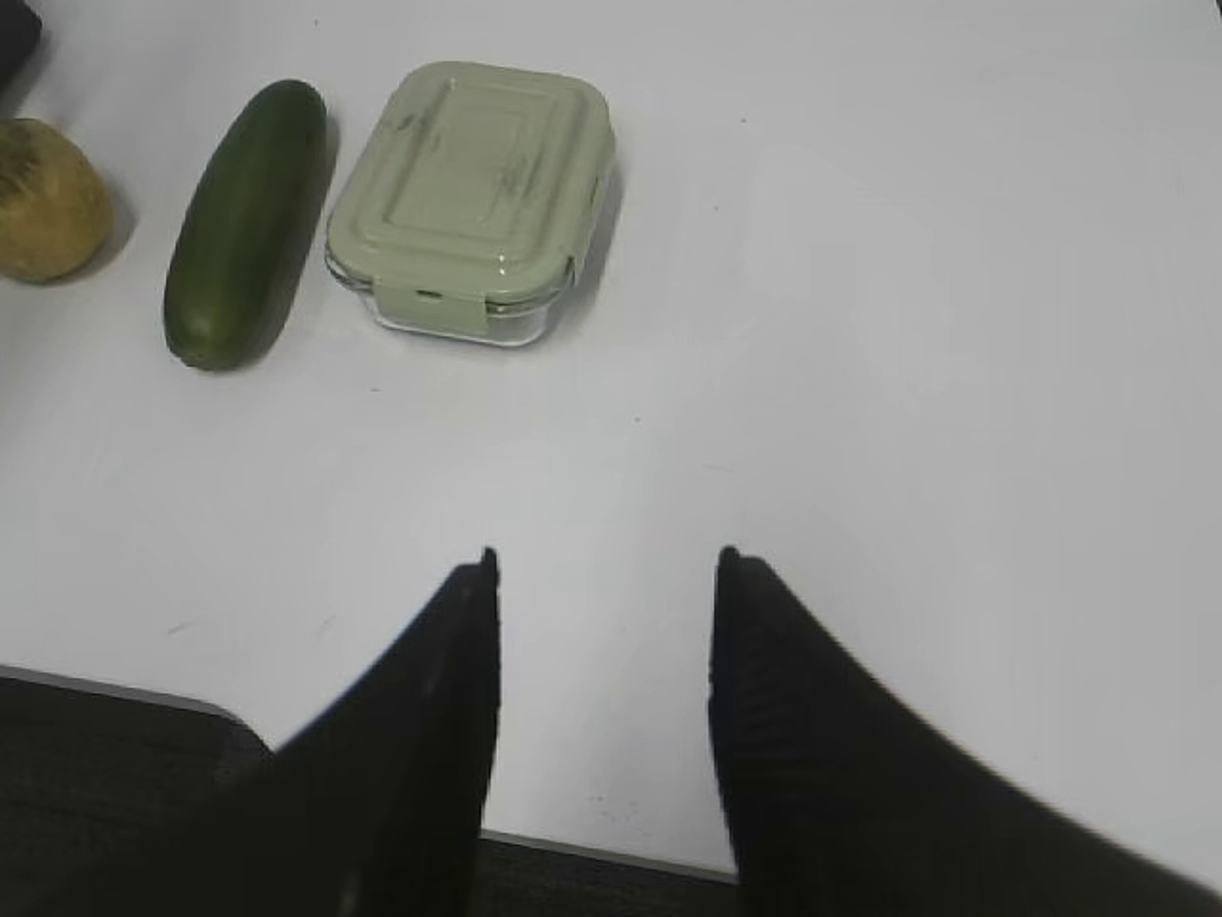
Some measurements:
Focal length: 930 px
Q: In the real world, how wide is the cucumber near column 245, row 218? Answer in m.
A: 0.058 metres
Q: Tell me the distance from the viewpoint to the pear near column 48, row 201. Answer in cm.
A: 40.3 centimetres
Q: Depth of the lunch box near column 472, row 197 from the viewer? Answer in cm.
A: 39.6 centimetres
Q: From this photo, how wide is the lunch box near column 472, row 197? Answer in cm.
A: 11.0 centimetres
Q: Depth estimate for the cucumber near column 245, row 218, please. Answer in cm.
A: 41.3 centimetres
